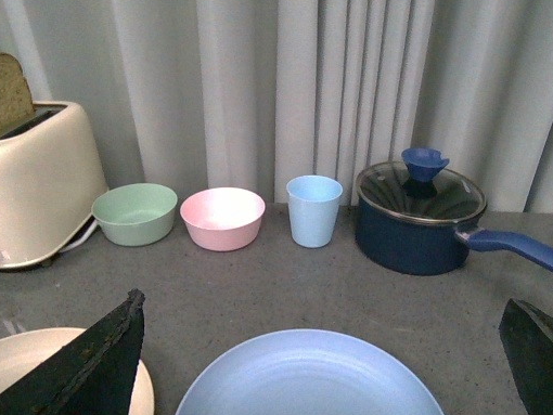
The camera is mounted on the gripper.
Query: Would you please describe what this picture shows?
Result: A grey tabletop in front of a pale curtain holds a cream toaster with bread in it, a green bowl, a pink bowl, a blue cup, a dark blue pot with a glass lid, and two plates, with dark gripper fingers at the edges.
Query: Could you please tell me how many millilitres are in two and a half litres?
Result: 2,500 millilitres
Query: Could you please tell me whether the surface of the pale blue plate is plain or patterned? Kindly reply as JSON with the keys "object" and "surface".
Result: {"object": "pale blue plate", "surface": "plain"}
Query: Give the depth of the blue plate located at (310, 405) relative to the camera. A rough figure will do. Say it as you would aloud.
Result: fifteen inches
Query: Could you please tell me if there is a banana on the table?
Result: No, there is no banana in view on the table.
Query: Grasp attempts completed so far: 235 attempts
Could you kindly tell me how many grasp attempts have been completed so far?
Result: So far, 235 grasp attempts have been completed.
